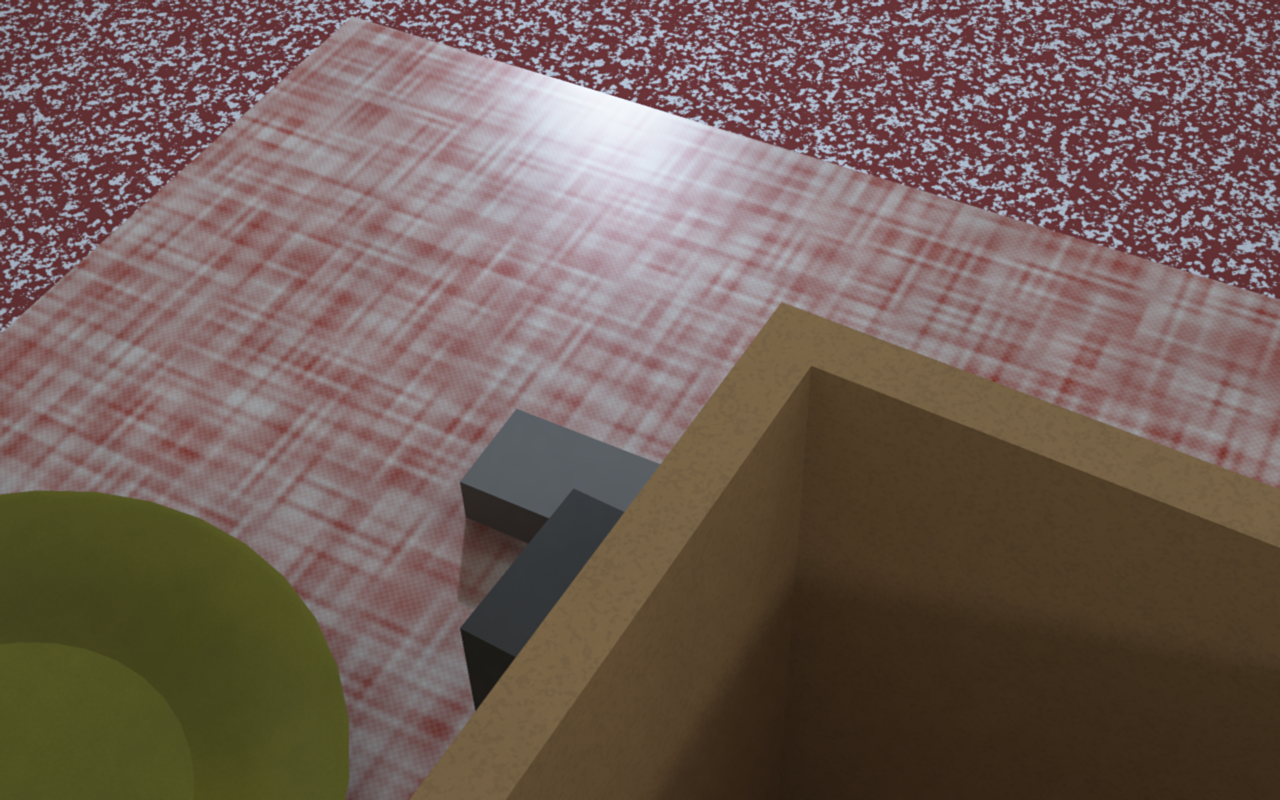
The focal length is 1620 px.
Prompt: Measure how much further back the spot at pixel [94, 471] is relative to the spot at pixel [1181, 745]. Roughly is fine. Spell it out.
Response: Nineteen centimetres

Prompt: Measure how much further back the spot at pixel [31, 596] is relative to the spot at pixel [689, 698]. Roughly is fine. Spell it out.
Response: Sixteen centimetres

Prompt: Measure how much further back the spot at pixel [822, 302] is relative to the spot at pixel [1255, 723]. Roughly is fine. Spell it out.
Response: Twenty-five centimetres

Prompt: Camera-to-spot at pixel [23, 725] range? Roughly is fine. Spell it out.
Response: Forty-four centimetres

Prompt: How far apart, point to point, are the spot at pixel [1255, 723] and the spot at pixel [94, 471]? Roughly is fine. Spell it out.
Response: Thirty-six centimetres

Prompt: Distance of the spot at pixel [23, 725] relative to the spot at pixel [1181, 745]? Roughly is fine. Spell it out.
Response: Thirty centimetres

